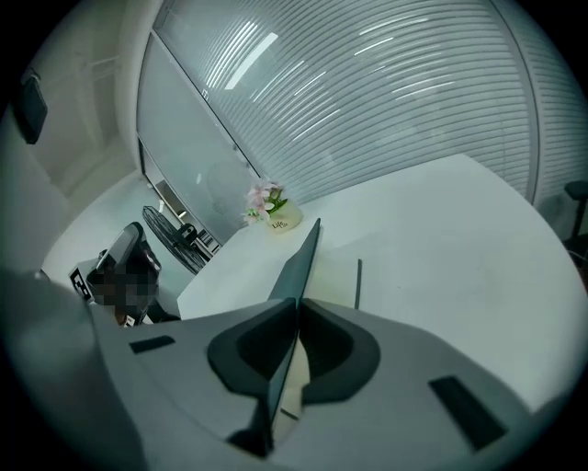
Query: How far away does the spot at (310, 178) sit from the point where this was shot?
Result: 51.1 centimetres.
Query: What is the depth value of the spot at (169, 253)?
Result: 149.8 centimetres.
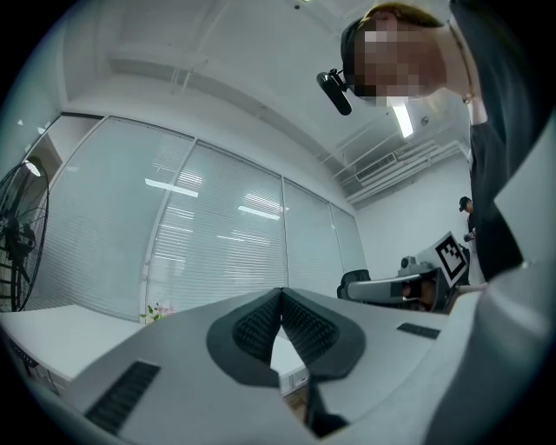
Query: How far away does the spot at (359, 183) sit from the point where this was shot?
Result: 282.1 centimetres.
Query: What is the depth value of the spot at (377, 179)?
Result: 218.8 centimetres.
